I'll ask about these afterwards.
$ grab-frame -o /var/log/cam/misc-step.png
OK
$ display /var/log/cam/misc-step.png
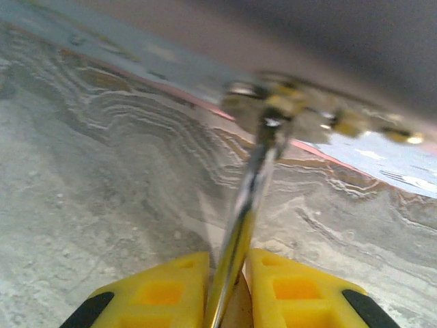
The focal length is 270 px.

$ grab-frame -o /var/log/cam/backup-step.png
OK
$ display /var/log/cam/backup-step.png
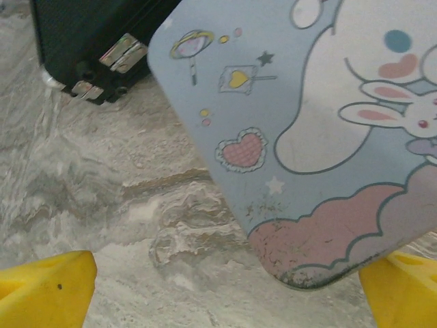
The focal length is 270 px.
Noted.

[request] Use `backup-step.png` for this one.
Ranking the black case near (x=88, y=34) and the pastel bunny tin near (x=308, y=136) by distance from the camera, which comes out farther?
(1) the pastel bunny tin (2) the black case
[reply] 2
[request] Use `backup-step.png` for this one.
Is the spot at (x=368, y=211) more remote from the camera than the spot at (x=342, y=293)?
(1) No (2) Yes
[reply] 1
